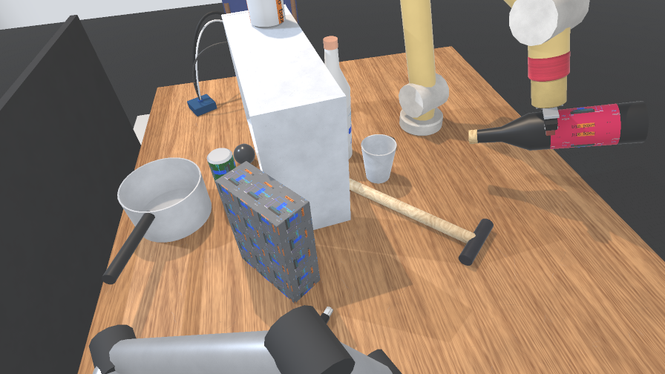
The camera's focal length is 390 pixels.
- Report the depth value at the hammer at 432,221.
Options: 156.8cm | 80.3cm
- 80.3cm
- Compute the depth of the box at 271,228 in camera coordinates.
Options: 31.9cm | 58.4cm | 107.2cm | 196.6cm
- 58.4cm
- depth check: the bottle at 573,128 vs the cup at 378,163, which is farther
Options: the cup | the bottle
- the cup
